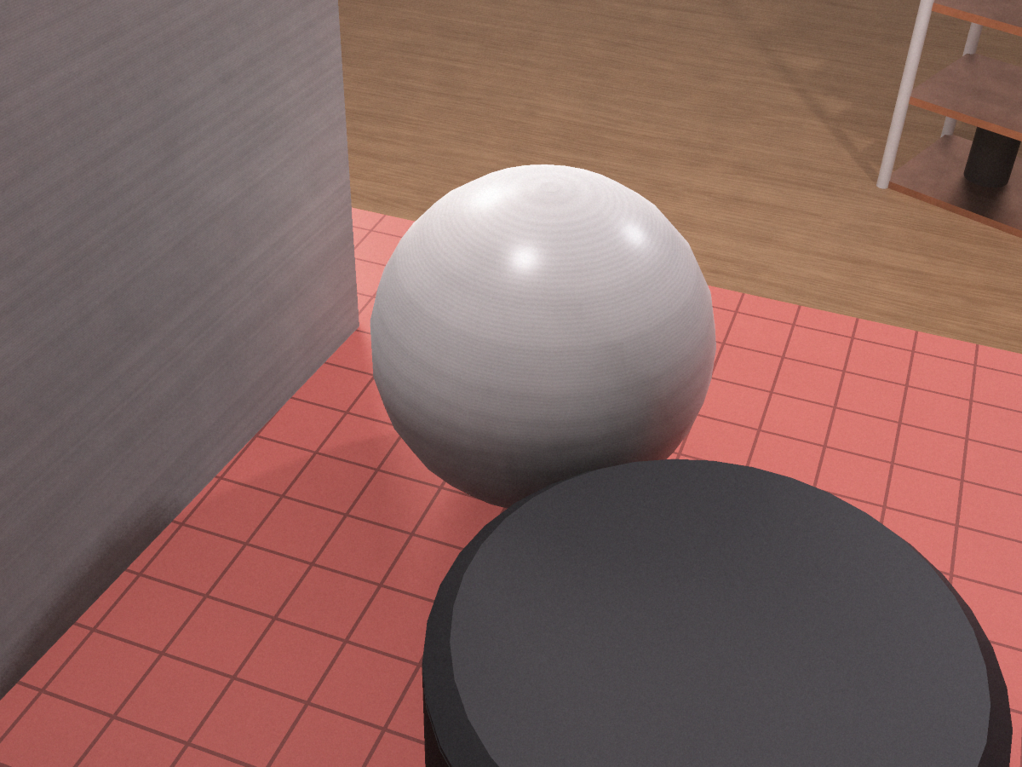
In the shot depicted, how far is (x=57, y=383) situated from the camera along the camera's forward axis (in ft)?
0.641

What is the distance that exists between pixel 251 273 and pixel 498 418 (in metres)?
0.068

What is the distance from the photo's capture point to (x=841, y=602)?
0.590 feet

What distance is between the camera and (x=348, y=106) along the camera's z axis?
2.157 metres

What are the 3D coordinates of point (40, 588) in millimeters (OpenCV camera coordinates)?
(-81, 35, 206)

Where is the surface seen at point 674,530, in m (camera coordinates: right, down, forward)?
(0.026, 0.023, 0.191)

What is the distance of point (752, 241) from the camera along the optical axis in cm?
182.6

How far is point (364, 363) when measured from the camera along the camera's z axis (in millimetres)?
281

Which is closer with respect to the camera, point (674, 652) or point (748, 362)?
point (674, 652)

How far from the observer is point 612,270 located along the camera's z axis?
204 mm

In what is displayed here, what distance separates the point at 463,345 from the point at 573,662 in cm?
5.9

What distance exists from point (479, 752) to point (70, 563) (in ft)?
0.303

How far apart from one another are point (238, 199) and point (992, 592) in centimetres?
16.3

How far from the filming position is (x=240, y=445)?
0.255 m

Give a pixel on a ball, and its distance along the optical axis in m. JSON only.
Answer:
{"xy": [541, 332], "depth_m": 0.200}

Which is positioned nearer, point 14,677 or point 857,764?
point 857,764

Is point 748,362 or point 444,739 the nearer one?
point 444,739

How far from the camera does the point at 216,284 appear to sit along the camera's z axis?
0.755 feet
